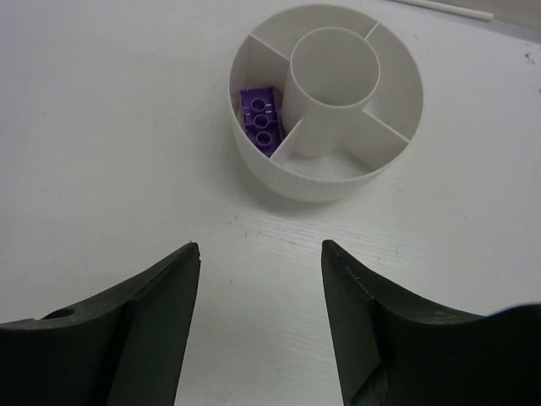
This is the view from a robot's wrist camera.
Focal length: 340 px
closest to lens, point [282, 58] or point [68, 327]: point [68, 327]
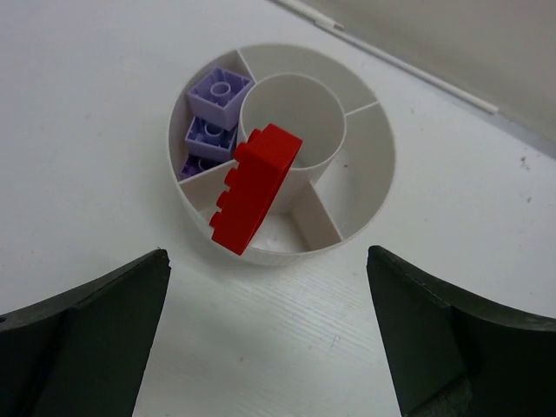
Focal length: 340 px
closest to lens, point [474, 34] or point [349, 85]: point [349, 85]
